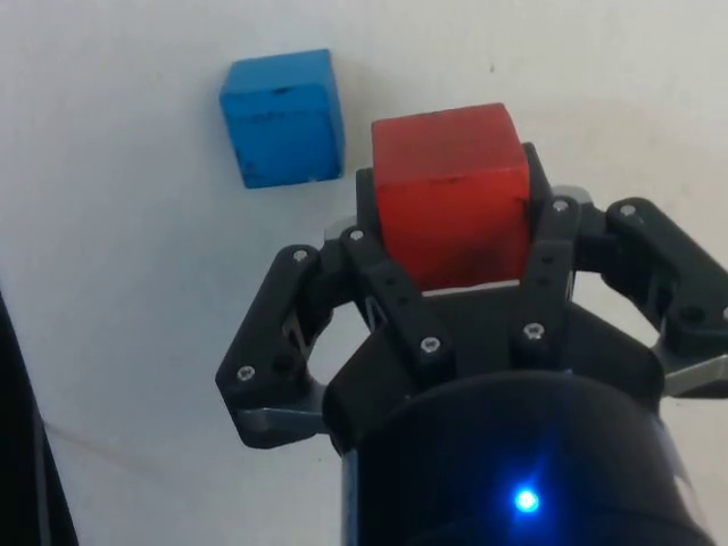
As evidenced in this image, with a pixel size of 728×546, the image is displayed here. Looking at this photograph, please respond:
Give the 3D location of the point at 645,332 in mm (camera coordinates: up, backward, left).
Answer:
(-31, -454, -182)

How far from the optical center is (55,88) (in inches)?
14.59

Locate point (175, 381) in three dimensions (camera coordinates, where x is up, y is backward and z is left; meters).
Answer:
(-0.068, -0.488, 0.134)

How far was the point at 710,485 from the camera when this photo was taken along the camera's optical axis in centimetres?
53.7

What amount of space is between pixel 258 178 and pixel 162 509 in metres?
0.345

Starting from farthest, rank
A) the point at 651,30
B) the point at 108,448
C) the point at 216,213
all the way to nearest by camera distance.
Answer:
the point at 108,448, the point at 216,213, the point at 651,30

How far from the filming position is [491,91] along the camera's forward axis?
14.39 inches

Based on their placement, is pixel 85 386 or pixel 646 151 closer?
pixel 646 151

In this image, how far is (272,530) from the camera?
58.1 cm

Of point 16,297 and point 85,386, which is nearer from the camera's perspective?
point 16,297

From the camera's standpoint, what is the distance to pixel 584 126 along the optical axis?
1.232 ft

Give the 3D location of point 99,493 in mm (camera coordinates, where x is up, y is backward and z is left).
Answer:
(-167, -559, 213)

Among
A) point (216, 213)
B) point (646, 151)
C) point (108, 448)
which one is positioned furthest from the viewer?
point (108, 448)

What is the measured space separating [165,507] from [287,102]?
15.11 inches

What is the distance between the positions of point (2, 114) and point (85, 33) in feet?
0.231

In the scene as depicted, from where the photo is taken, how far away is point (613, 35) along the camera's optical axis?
13.72 inches

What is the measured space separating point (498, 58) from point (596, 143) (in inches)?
2.92

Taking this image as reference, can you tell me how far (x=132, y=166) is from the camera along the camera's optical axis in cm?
39.5

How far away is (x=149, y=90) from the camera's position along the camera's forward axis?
0.370 m

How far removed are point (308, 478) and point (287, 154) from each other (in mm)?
299

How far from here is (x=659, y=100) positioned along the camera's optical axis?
0.367 metres

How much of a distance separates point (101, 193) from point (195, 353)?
0.413ft
